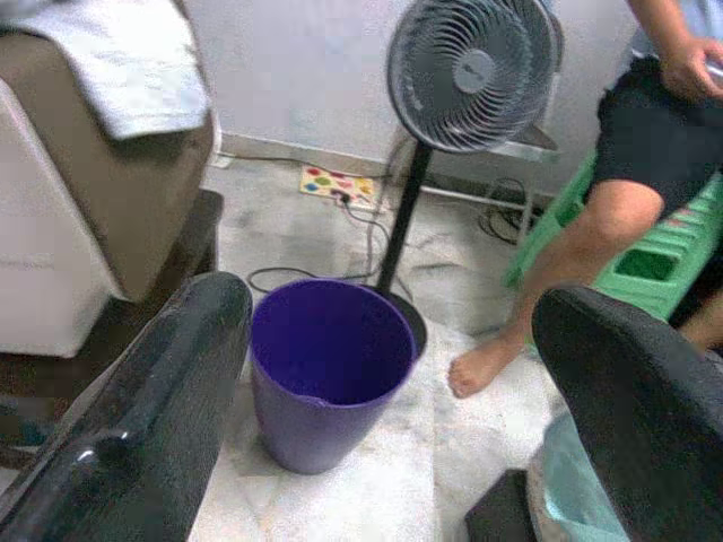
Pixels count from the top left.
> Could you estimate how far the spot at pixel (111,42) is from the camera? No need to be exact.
About 34 centimeters from the camera.
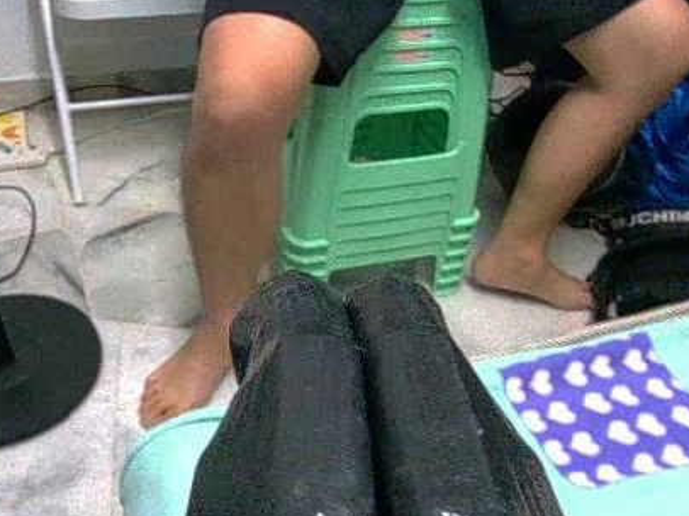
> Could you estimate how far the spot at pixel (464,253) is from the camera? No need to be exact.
About 112 centimeters from the camera.
